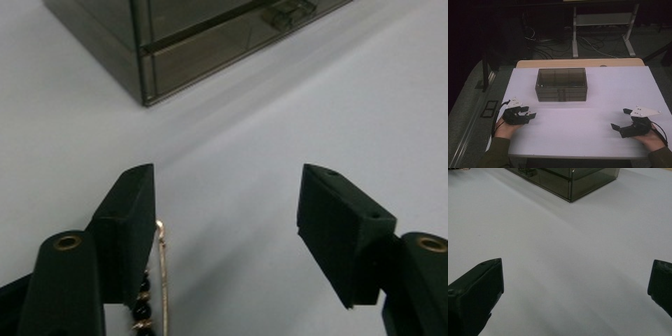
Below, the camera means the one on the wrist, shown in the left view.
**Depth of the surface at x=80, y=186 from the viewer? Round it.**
6 in.

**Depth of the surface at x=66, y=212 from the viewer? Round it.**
5 in.

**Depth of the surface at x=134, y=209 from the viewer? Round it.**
3 in.

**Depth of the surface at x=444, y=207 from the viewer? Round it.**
7 in.

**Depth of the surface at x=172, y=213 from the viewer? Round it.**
6 in.

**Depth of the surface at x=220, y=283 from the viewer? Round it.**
5 in.

